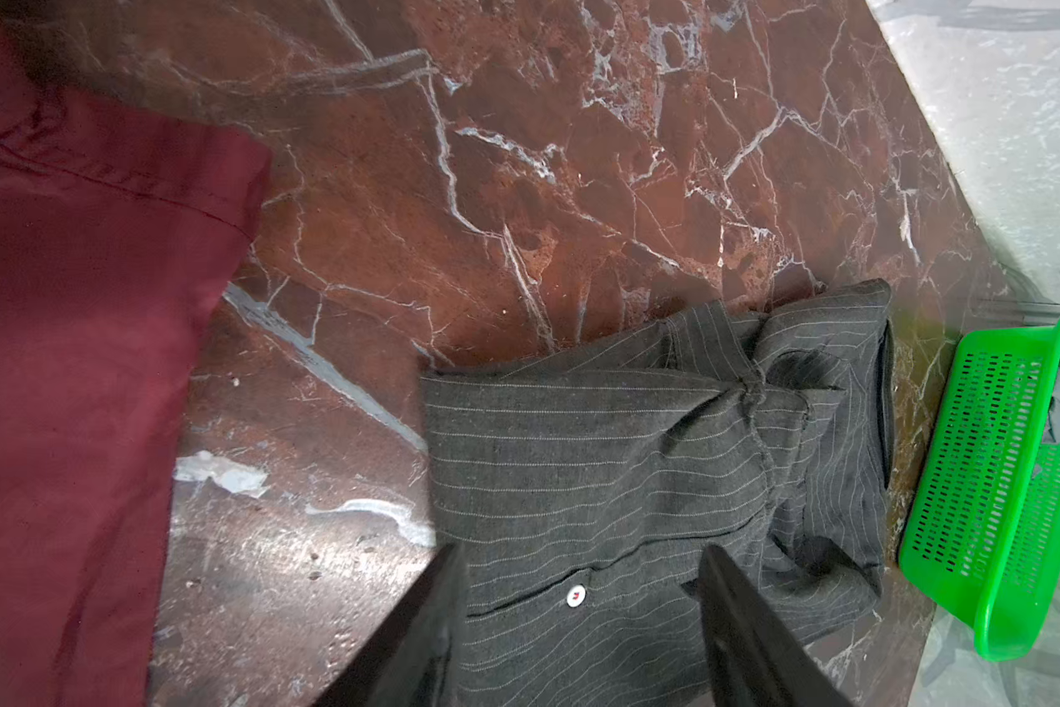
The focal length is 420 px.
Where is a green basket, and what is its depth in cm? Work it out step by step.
Pixel: (1001, 484)
Opposite edges: (963, 621), (1046, 326)
Apparent size = sqrt((1046 - 963)^2 + (621 - 326)^2) = 306 px
Actual size: about 31.8 cm
Depth = focal length * actual size / apparent size = 420 * 31.8 / 306 = 43.6 cm
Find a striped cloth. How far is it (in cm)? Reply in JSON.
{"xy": [539, 437], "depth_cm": 20.4}
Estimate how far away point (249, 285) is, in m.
0.171
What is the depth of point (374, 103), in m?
0.186
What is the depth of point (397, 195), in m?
0.195
